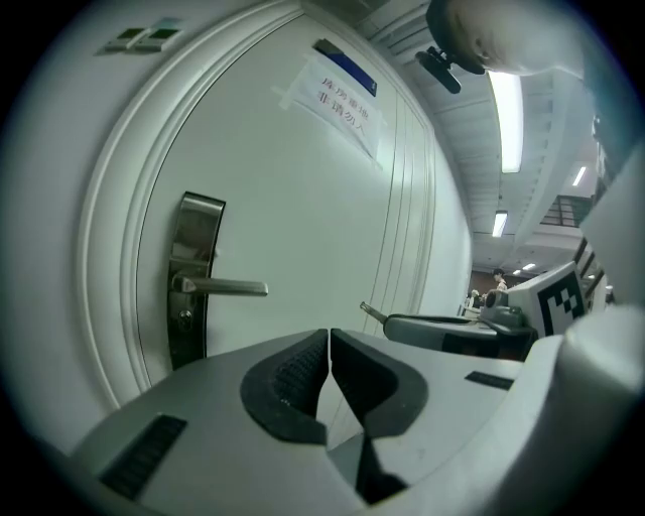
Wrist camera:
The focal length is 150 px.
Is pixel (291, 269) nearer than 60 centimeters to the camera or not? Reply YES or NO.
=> YES.
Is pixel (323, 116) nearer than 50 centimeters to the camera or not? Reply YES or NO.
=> YES.
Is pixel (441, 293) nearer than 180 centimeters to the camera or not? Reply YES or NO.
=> YES.
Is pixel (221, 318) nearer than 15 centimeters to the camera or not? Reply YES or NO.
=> NO.
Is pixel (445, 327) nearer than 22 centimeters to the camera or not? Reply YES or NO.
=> YES.
